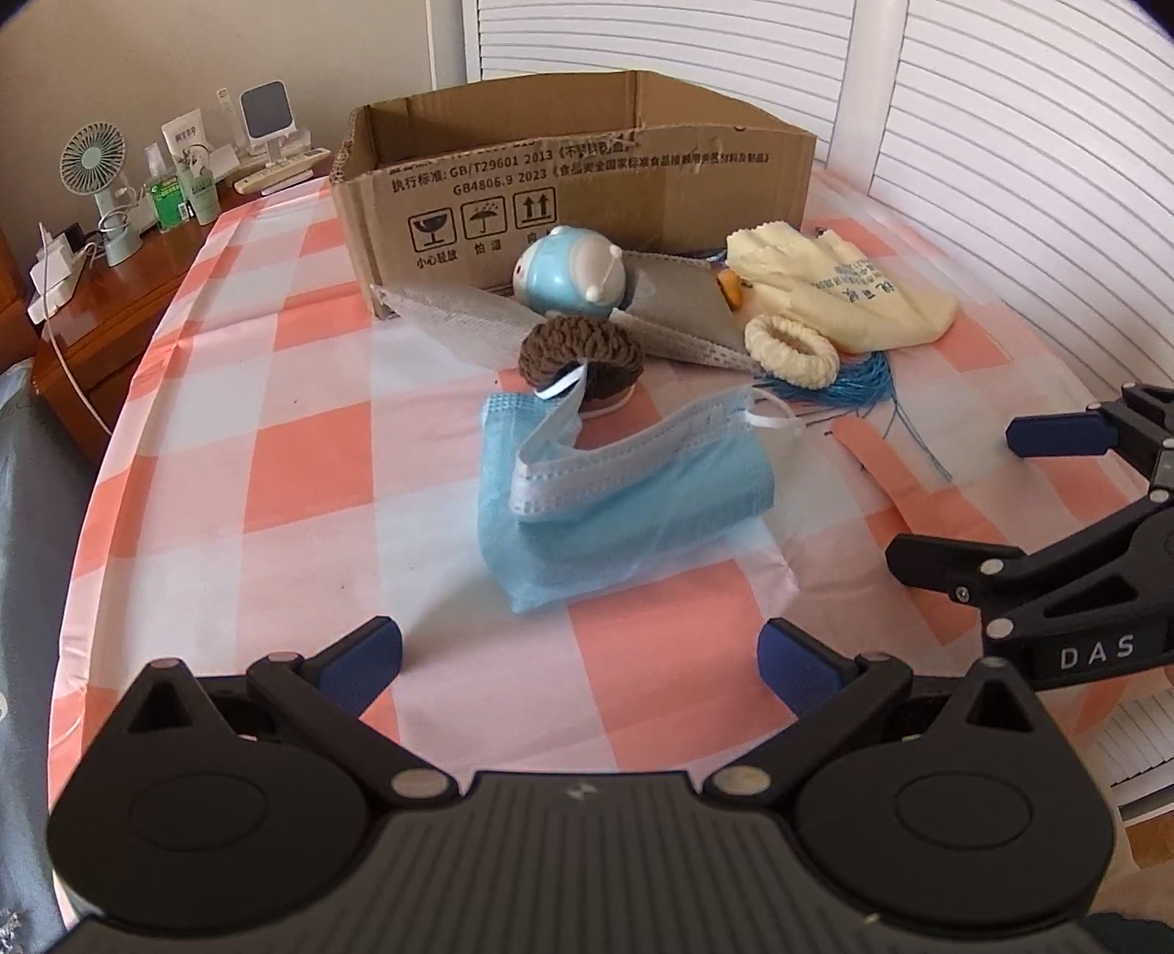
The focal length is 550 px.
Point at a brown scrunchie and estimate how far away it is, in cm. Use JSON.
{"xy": [564, 343], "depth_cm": 16.8}
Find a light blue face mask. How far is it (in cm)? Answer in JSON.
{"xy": [569, 521], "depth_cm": 13.4}
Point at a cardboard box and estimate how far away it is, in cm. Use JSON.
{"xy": [446, 183], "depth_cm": 20.2}
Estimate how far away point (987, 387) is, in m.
0.219
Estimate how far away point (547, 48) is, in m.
0.632
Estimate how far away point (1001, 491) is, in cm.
17.9
